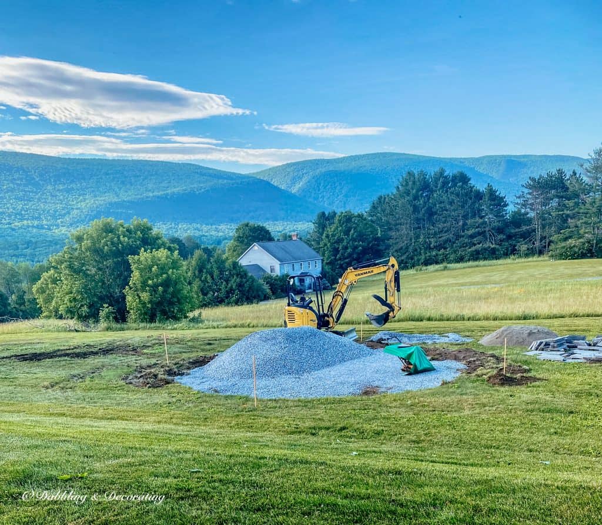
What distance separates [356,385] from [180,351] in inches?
369

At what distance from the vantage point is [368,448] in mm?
8703

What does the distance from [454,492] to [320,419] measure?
205 inches

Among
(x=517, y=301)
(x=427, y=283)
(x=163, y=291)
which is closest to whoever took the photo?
(x=517, y=301)

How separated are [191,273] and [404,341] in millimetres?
34723

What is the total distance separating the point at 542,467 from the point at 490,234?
66873mm

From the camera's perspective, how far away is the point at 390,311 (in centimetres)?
2125

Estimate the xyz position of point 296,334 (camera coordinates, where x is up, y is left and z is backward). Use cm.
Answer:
(-251, 15, -1711)

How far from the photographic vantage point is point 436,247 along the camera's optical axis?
7444 cm

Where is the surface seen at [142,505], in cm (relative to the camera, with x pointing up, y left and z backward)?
(-275, 179, -559)

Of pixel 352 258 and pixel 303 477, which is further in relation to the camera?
pixel 352 258

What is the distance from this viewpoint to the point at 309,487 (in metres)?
6.12

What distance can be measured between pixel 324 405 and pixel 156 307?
79.2 ft

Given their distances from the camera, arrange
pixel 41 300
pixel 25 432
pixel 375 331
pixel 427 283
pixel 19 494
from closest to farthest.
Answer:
1. pixel 19 494
2. pixel 25 432
3. pixel 375 331
4. pixel 41 300
5. pixel 427 283

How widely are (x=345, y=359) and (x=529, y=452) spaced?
8.41 metres

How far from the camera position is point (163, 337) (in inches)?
945

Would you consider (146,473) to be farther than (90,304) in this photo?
No

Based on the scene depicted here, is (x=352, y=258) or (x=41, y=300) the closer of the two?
(x=41, y=300)

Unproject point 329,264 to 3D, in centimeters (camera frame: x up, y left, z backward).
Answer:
(-27, -431, -7462)

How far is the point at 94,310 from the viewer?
35.4 m

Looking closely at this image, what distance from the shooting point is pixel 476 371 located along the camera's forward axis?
14375mm

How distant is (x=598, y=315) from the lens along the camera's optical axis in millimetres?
23500

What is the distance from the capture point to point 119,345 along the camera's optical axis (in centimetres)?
2248
